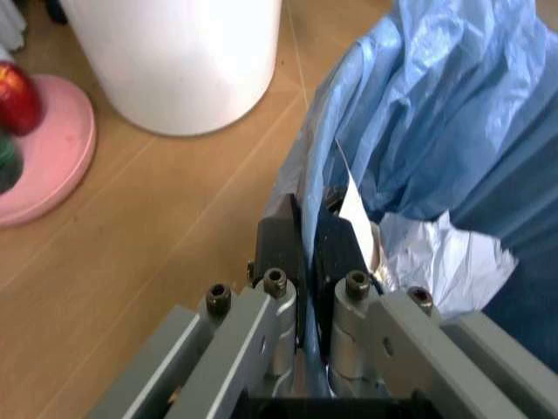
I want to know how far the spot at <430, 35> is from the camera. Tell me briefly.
Close to 15.2 cm.
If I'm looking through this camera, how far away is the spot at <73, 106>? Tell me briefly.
Estimated at 42.5 cm.
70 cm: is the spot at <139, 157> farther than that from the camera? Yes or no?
No
